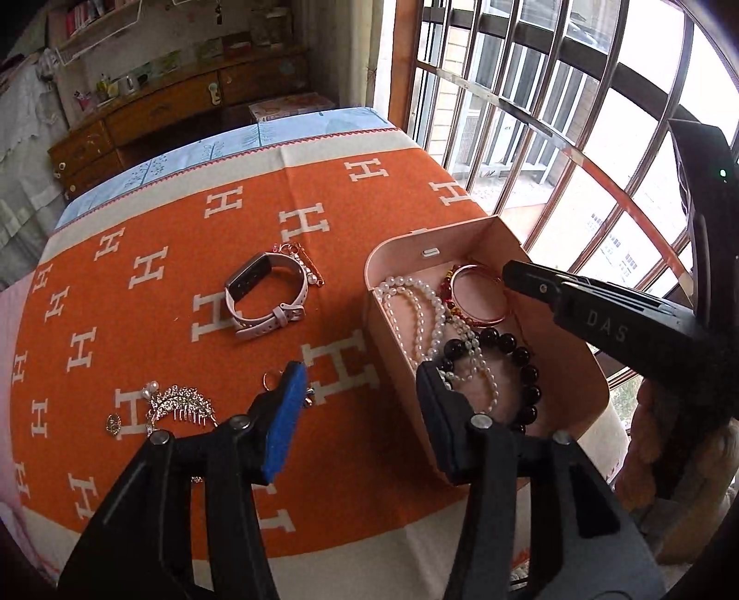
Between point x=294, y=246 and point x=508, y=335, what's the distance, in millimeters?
They're about 194 mm apart.

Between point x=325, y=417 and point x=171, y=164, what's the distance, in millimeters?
They're about 447 mm apart.

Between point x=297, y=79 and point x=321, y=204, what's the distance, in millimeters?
They're about 901 mm apart.

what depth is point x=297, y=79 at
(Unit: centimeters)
Depth: 82.2 cm.

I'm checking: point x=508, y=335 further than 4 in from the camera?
Yes.

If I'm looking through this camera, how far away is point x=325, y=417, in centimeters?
It's about 16.9 cm away.

